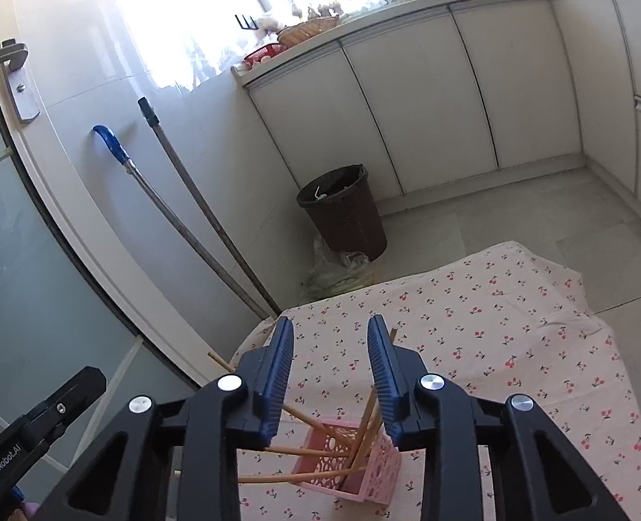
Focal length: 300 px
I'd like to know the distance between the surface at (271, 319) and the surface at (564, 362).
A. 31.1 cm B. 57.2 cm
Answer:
B
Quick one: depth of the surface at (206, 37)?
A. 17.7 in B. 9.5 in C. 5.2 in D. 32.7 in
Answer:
D
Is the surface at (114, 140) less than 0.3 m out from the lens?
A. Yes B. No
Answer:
B
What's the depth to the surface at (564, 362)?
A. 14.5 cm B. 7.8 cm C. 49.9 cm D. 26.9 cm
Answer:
D
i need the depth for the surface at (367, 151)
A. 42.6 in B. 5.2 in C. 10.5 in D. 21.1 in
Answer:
A
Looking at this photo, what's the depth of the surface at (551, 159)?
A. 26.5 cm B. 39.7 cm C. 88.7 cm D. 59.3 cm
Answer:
C
